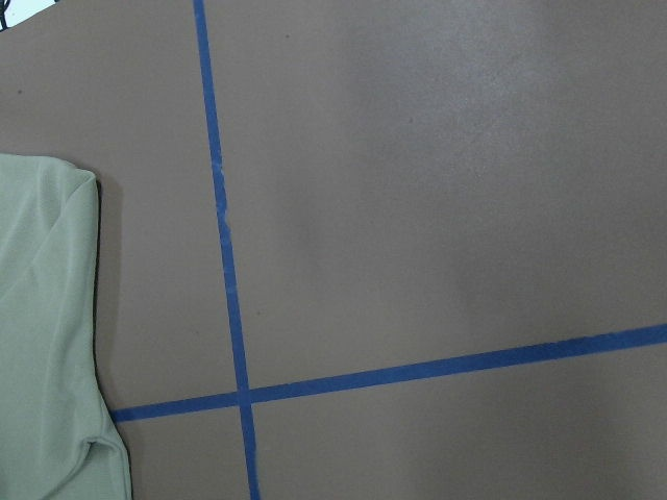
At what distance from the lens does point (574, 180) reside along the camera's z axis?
0.292 meters

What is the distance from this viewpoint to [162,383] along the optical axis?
1.225ft

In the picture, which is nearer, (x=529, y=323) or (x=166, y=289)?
(x=529, y=323)

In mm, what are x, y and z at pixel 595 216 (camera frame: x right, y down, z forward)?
(155, -19, 286)

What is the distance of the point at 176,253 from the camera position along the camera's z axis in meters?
0.386

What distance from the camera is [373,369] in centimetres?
31.8

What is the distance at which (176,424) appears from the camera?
14.32 inches

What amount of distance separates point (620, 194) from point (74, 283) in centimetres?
41.1

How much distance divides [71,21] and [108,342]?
0.315m

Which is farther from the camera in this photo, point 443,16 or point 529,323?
point 443,16

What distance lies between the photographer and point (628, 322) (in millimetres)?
272

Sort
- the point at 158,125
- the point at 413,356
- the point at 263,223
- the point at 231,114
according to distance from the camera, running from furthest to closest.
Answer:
the point at 158,125, the point at 231,114, the point at 263,223, the point at 413,356

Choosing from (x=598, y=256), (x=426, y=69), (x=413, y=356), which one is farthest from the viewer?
(x=426, y=69)

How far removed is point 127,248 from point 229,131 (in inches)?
5.17

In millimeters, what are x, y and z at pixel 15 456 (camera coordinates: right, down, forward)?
(-274, 179, 411)

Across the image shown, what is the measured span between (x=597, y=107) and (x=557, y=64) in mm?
38

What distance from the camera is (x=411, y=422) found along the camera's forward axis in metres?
0.305

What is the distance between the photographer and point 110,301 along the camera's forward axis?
403 mm

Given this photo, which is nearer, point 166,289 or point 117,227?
point 166,289

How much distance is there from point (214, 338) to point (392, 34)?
258 mm

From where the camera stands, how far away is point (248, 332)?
0.353 m

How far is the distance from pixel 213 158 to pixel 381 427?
9.42 inches

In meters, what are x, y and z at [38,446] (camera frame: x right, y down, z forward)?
(-0.249, 0.167, 0.403)
